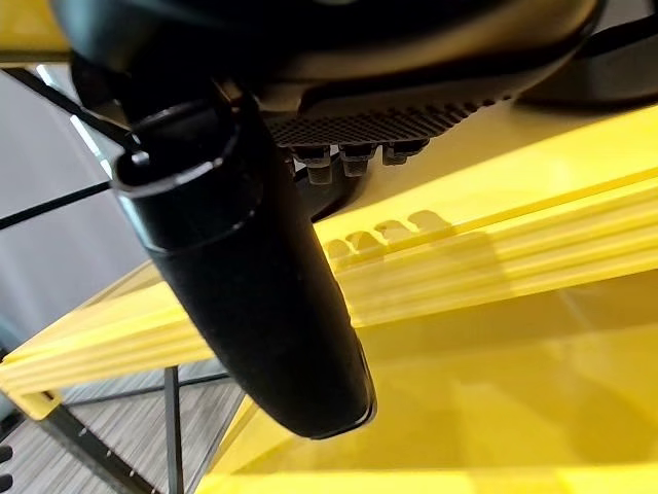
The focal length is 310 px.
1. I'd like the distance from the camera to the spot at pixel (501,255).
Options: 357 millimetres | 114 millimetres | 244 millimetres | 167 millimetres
167 millimetres
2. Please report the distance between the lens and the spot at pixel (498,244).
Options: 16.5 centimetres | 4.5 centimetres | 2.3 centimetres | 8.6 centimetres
16.5 centimetres
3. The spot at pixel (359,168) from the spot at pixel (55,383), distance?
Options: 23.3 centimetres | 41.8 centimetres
41.8 centimetres
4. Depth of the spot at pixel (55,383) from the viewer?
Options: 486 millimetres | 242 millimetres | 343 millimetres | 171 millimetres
343 millimetres
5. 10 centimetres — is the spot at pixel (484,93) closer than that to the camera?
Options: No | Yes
Yes
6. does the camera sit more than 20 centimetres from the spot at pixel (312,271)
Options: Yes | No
No
